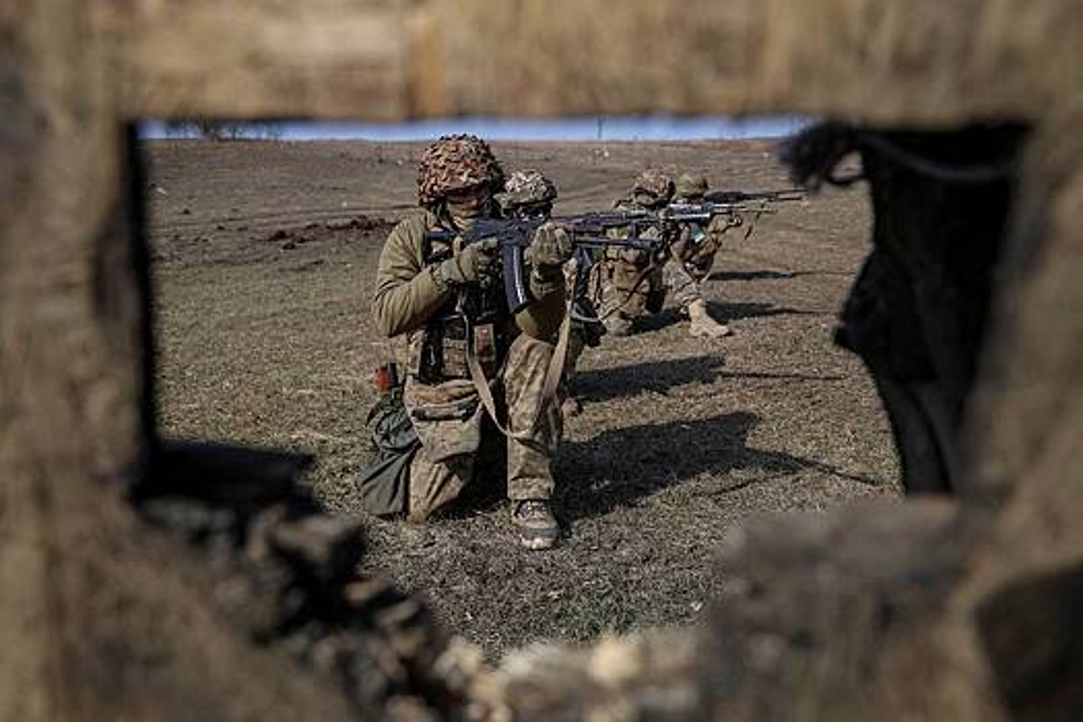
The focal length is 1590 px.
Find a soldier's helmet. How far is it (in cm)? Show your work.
Location: (456, 168)
Edges: (417, 180), (494, 155)
Size in the image = √((494 - 417)² + (180 - 155)²) = 81 px
Actual size ≈ 25.2 cm
Distance from the camera = focal length × actual size / size in the image = 1590 × 25.2 / 81 = 494.7 cm
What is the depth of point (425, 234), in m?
4.995
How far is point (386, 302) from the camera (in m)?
4.896
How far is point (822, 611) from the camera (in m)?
2.393
